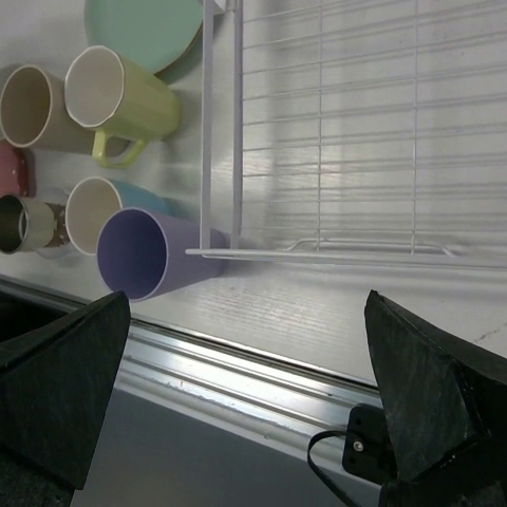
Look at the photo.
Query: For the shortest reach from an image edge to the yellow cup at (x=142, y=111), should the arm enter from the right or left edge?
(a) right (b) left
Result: (b)
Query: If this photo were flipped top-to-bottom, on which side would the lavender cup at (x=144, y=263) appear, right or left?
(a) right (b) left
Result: (b)
